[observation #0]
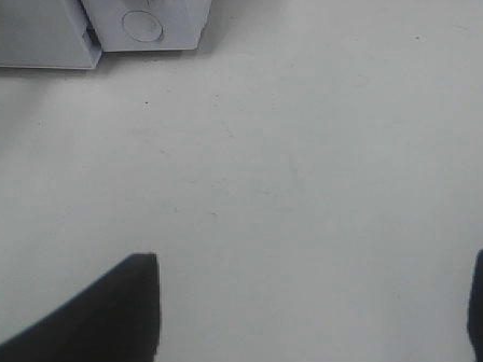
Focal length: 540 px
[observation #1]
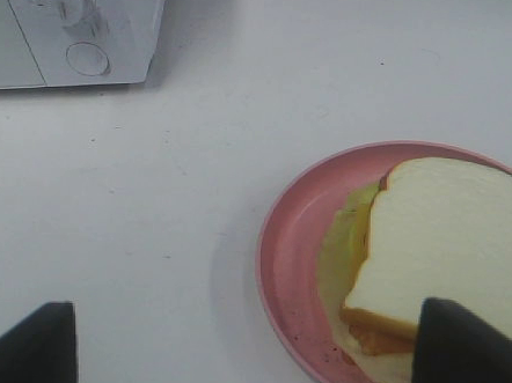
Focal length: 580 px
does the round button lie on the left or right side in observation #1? left
